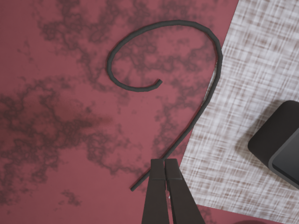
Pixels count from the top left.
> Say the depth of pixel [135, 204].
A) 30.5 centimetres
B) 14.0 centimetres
A) 30.5 centimetres
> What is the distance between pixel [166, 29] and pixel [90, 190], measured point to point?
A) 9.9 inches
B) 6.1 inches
A) 9.9 inches
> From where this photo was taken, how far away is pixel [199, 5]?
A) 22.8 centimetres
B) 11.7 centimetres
A) 22.8 centimetres
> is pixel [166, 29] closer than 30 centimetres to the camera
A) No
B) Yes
B) Yes
